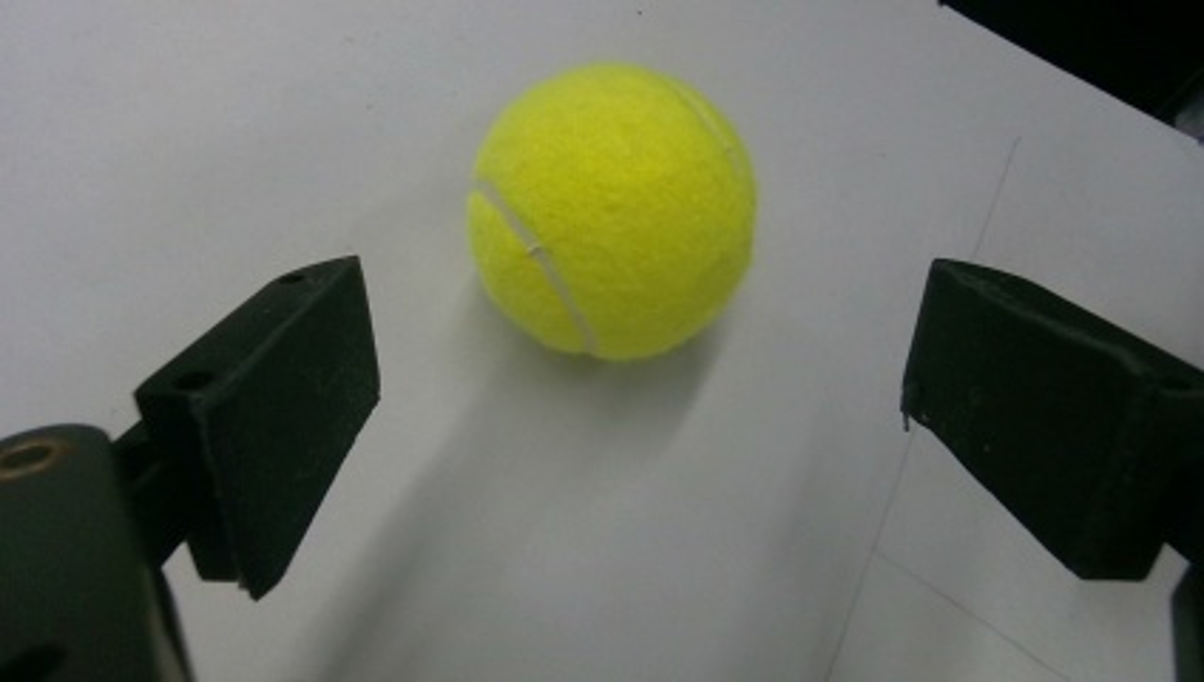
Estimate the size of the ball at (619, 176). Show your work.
Real size ≈ 6.0 cm
Edge pixels: (585, 353), (641, 69)
Size in the image = √((641 - 585)² + (353 - 69)²) = 289 px
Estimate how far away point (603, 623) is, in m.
0.137
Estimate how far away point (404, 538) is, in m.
0.136
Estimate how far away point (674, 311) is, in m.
0.127
